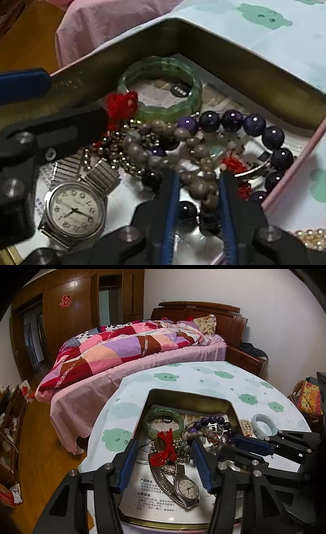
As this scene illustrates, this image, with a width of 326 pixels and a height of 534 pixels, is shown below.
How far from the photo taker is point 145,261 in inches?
2.95

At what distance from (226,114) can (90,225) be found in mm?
104

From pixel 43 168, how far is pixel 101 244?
121 mm

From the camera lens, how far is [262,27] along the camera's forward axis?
0.272 meters

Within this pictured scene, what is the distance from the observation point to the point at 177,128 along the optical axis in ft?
0.572

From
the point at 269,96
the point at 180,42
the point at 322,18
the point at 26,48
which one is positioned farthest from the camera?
the point at 26,48

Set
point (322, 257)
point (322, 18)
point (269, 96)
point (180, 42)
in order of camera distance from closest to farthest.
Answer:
point (322, 257)
point (269, 96)
point (180, 42)
point (322, 18)

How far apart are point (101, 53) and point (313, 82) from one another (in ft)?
0.573

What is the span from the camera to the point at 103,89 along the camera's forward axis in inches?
8.55

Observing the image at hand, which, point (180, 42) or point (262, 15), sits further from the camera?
point (262, 15)

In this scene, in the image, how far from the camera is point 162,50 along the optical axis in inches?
9.27

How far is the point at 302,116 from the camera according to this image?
17.7 centimetres

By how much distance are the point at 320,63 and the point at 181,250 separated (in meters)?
0.204

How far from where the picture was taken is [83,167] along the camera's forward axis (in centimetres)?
18.0

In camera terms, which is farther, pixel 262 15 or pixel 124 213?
pixel 262 15

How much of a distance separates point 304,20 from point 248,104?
15.7 centimetres

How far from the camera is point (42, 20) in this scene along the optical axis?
5.788 feet

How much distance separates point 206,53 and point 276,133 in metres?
0.095

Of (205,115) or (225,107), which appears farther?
(225,107)

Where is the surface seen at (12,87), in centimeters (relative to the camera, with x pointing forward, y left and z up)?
(14.5, 8.6, 2.3)

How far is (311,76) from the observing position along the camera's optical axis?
22.3 centimetres

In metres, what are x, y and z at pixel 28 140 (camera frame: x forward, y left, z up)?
(0.092, 0.047, -0.003)

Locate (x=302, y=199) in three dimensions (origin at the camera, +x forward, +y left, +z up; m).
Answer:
(0.158, -0.085, -0.043)
